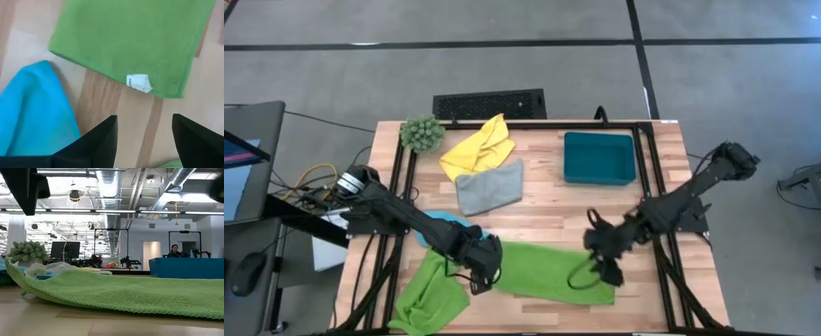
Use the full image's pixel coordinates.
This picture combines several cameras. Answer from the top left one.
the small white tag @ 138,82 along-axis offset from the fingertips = 7.9 centimeters
